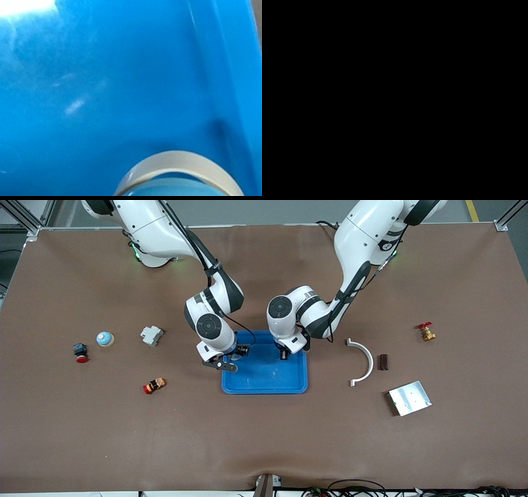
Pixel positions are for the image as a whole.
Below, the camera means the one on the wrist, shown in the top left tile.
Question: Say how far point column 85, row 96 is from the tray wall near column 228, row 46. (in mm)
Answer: approximately 80mm

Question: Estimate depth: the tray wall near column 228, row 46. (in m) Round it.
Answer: approximately 0.14m

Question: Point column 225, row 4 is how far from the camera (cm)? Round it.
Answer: approximately 13cm

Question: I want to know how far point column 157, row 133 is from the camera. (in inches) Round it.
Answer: approximately 7in

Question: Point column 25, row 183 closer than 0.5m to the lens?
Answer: yes

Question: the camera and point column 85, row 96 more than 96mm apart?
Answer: yes

